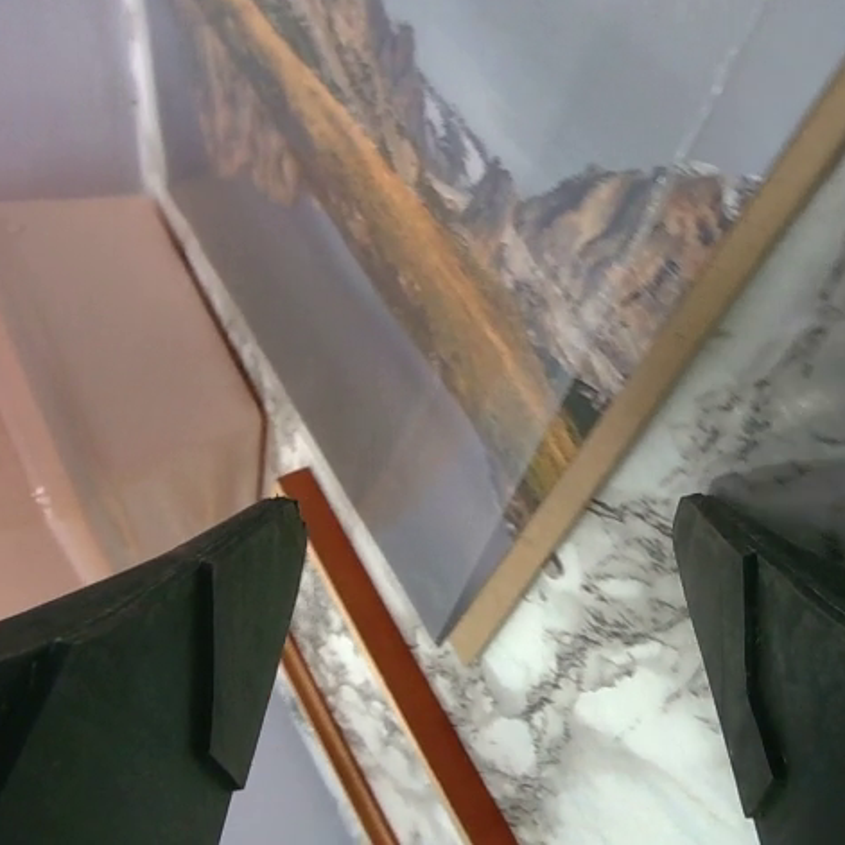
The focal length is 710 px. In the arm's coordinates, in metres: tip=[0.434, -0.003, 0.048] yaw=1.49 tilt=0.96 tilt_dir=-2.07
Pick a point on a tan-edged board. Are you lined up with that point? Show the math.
Tan-edged board: at (749, 235)
Going straight down, the gripper lands at: (608, 455)
Error right in the picture ≈ 0.029 m
Error up in the picture ≈ 0.060 m
Picture right, in the arm's axes = (cos(yaw), sin(yaw)) = (cos(1.49), sin(1.49)) = (0.081, 0.997)
Picture up, in the arm's axes = (-sin(yaw), cos(yaw)) = (-0.997, 0.081)
Move = error right × picture right + error up × picture up = 0.029 × (0.081, 0.997) + 0.060 × (-0.997, 0.081) = (-0.057, 0.034) m
Target = tip + move = (0.434, -0.003) + (-0.057, 0.034) = (0.377, 0.031) m
Distance to move = √((-0.057)² + 0.034²) = 0.066 m
Lined up (within 0.02 m)? 0.066 ≥ 0.02, so no
